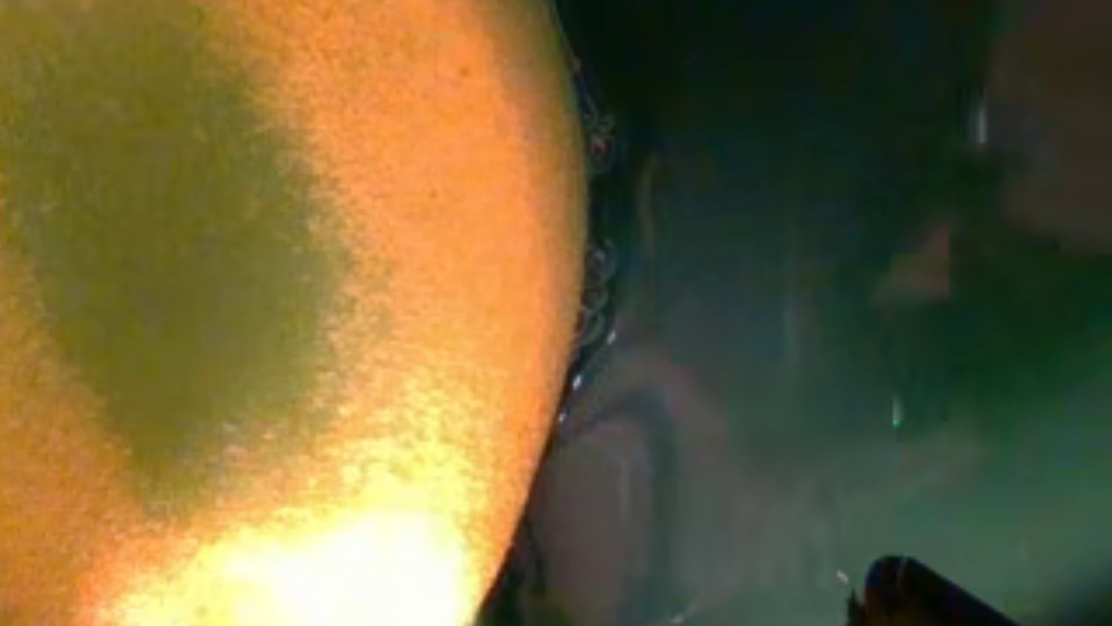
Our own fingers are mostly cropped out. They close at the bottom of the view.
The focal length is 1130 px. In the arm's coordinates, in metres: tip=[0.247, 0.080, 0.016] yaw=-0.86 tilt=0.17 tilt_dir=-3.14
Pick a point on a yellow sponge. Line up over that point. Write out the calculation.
Yellow sponge: at (151, 283)
Spot straight below the gripper: (391, 612)
Gap right in the picture: about -0.016 m
Gap up in the picture: about 0.034 m
Picture right, in the arm's axes = (cos(yaw), sin(yaw)) = (cos(-0.86), sin(-0.86)) = (0.652, -0.758)
Picture up, in the arm's axes = (-sin(yaw), cos(yaw)) = (0.758, 0.652)
Move = gap right * picture right + gap up * picture up = -0.016 * (0.652, -0.758) + 0.034 * (0.758, 0.652) = (0.015, 0.034) m
Goal = tip + move = (0.247, 0.080) + (0.015, 0.034) = (0.262, 0.114) m
Distance to move = sqrt(0.015^2 + 0.034^2) = 0.037 m
Lined up before the move (within 0.02 m)? 0.037 >= 0.02, so no
